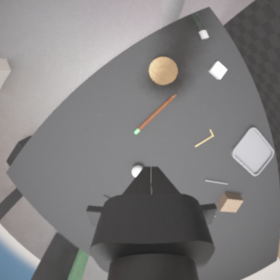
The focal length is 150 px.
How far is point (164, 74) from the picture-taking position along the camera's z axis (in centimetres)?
28.2

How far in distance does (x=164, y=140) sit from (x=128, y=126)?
96 millimetres

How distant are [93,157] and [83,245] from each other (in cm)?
49.8

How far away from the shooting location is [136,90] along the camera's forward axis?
1.118 ft

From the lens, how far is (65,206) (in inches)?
19.35

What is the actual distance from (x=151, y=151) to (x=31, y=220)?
8.798ft

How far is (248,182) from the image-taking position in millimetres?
393

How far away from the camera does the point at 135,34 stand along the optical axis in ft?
3.139

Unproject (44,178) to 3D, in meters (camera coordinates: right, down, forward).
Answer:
(-0.333, 0.132, 0.457)

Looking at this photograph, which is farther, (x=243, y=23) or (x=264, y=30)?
(x=243, y=23)

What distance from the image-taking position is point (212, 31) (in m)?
0.273

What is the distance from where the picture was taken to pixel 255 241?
50.4 cm

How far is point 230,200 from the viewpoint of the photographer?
37.9 centimetres

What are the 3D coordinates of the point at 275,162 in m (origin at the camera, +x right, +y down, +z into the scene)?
(0.445, 0.074, 0.361)

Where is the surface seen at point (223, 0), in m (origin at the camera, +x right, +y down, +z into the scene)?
(0.661, -1.166, 0.754)

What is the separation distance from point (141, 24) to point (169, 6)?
60.0 cm

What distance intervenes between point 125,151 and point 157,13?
110.9 cm

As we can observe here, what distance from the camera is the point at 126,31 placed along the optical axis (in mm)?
952

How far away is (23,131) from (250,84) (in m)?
1.817
